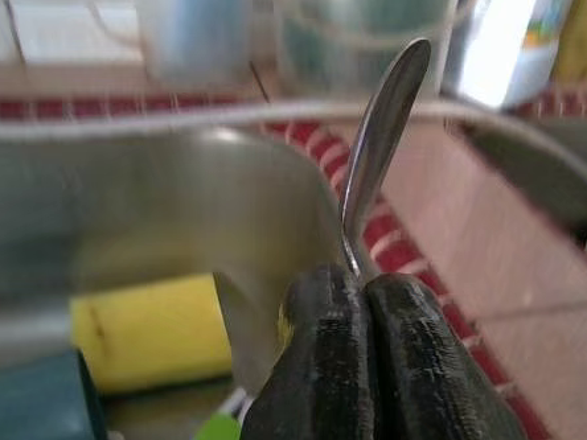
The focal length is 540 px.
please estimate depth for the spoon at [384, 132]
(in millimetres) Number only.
118
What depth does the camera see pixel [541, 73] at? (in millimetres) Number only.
345
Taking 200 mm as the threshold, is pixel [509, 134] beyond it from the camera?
Yes
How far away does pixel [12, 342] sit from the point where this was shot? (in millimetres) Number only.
337
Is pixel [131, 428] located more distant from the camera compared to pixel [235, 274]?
No
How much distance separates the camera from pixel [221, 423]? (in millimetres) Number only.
300
